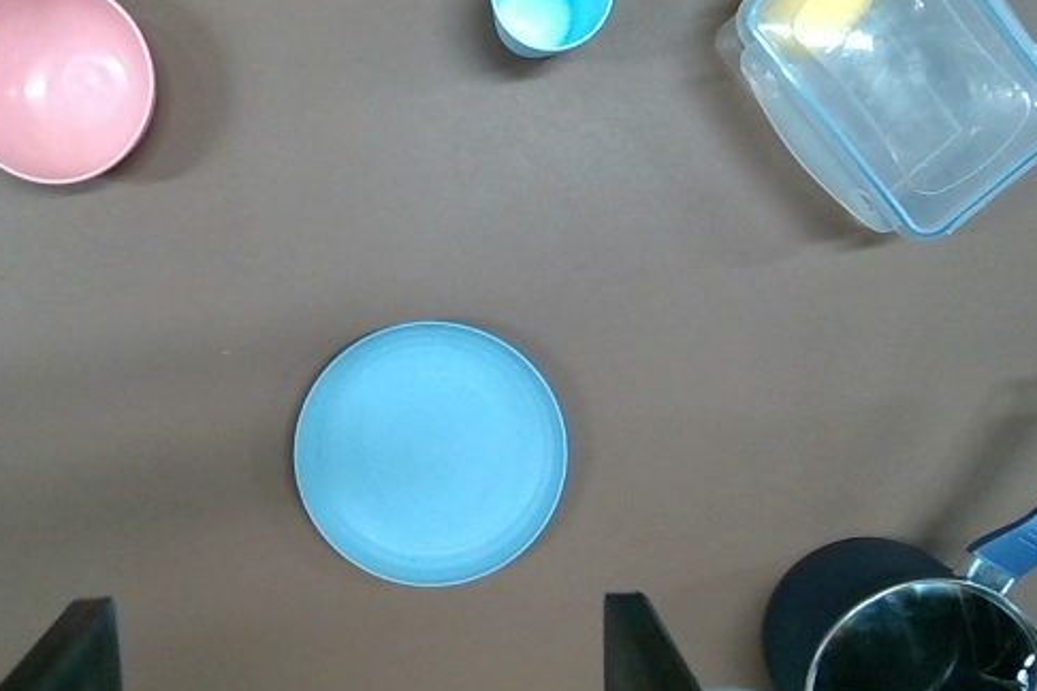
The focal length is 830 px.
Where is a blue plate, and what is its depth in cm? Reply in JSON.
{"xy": [432, 453], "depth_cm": 62.3}
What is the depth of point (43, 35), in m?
0.571
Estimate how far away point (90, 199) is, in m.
0.606
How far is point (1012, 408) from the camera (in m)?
0.619
